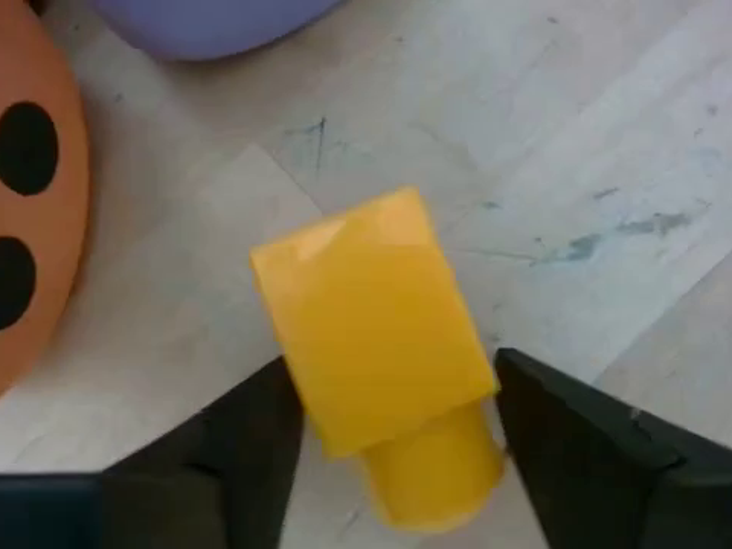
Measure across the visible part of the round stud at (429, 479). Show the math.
True size: about 2.7 cm
Edges: (376, 504), (501, 447)
Apparent size = sqrt((501 - 376)^2 + (504 - 447)^2) = 137 px
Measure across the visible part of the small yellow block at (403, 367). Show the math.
True size: about 3.2 cm
Edges: (303, 409), (478, 336)
Apparent size = sqrt((478 - 303)^2 + (409 - 336)^2) = 190 px
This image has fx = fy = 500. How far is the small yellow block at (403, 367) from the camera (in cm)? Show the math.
Depth = focal length * true size / apparent size = 500 * 3.2 / 190 = 8.4 cm
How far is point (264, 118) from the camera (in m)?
0.122
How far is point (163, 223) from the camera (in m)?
0.120
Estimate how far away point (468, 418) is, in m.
0.092
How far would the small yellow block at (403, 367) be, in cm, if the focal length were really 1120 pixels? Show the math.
Depth = focal length * true size / apparent size = 1120 * 3.2 / 190 = 18.9 cm
